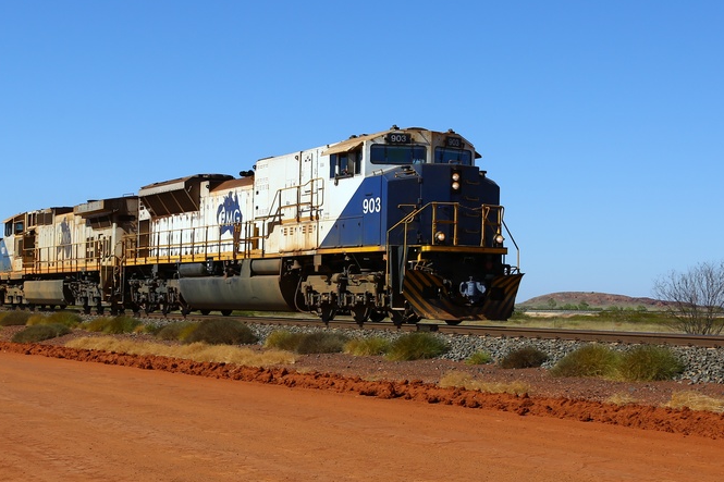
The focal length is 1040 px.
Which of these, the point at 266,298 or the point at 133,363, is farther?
the point at 266,298

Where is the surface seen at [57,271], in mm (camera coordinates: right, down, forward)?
(-12748, 1278, 42395)

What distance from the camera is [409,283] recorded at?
2217 centimetres

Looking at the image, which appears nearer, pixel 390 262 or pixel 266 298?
pixel 390 262

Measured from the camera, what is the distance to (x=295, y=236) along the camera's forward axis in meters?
25.6

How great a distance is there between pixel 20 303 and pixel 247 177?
883 inches

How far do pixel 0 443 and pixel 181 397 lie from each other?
444 cm

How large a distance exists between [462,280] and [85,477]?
15.1 meters

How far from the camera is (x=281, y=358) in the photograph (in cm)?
2032

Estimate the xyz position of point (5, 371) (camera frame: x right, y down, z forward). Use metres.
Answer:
(-6.57, 2.42, 18.61)

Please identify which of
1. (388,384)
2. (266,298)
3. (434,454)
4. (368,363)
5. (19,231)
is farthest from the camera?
(19,231)

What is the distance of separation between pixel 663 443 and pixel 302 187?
15972 mm

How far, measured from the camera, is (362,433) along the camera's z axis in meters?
10.9

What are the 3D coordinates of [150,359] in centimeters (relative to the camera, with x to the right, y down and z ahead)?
(-440, 248, 2127)

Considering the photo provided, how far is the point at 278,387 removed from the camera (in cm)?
1619

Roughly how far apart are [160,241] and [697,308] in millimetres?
19660

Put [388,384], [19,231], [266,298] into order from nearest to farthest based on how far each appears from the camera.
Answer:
[388,384]
[266,298]
[19,231]

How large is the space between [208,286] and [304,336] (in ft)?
27.9

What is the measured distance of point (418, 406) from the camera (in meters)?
13.7

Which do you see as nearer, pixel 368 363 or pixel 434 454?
pixel 434 454

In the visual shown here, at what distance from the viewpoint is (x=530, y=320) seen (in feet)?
154

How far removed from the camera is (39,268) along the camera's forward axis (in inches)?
1745

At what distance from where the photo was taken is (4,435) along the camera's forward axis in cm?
1055
